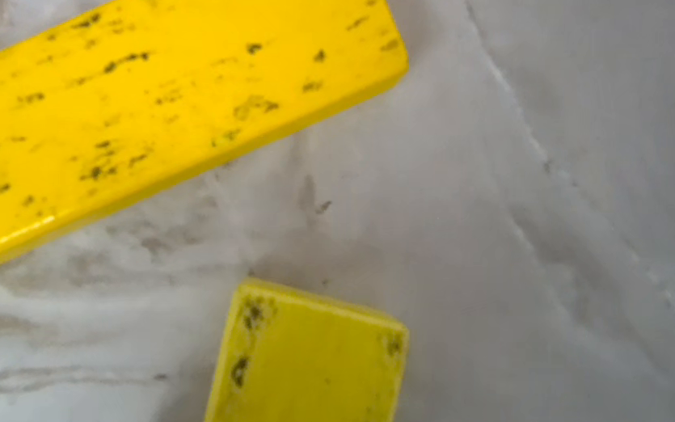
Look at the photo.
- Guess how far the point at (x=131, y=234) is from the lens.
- 9.8 centimetres
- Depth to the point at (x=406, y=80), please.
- 10.3 centimetres
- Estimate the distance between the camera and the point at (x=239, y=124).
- 8.7 centimetres
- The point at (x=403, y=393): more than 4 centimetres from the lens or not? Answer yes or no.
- yes
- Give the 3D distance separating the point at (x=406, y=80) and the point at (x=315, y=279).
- 3.9 centimetres
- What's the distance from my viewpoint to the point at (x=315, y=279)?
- 10.1 centimetres
